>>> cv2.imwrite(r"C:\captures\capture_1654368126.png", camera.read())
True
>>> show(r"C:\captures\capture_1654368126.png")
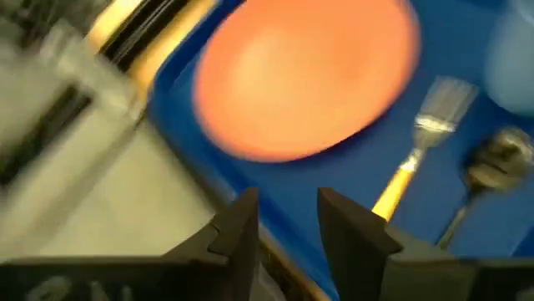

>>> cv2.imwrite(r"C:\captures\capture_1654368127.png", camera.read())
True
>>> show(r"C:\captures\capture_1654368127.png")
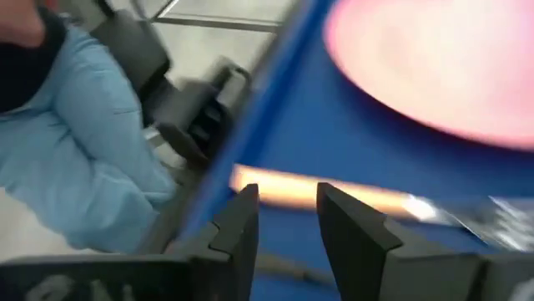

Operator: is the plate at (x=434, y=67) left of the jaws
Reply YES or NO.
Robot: NO
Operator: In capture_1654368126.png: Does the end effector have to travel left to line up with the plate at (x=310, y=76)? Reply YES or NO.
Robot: NO
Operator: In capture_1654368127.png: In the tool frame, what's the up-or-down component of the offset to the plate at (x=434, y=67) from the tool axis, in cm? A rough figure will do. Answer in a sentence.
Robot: You need 4 cm up.
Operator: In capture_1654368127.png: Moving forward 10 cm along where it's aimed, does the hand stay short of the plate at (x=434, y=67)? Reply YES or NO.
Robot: YES
